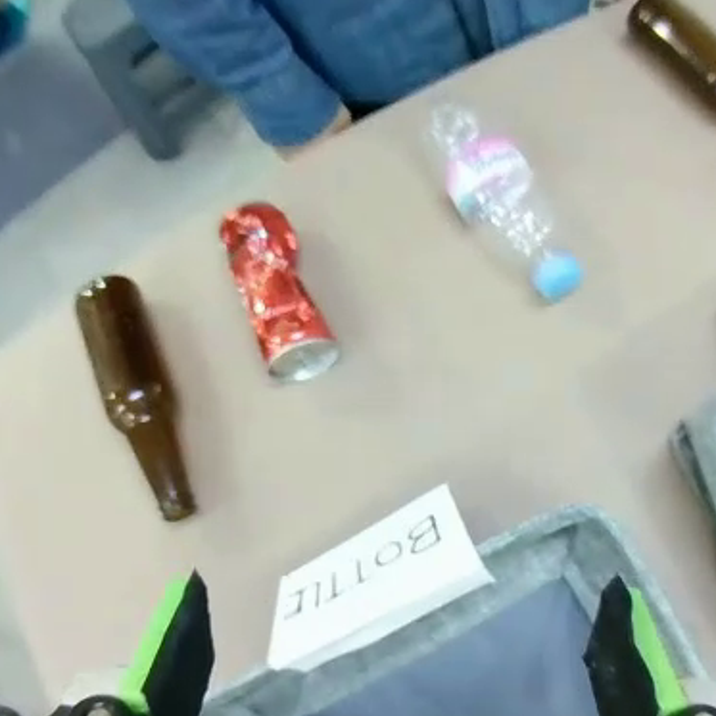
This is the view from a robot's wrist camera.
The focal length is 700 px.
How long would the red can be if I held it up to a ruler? around 14 cm
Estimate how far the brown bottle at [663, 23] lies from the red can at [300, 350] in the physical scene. About 39 cm, straight-line.
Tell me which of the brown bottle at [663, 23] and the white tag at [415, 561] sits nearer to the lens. The white tag is closer.
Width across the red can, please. Approximately 4 cm.
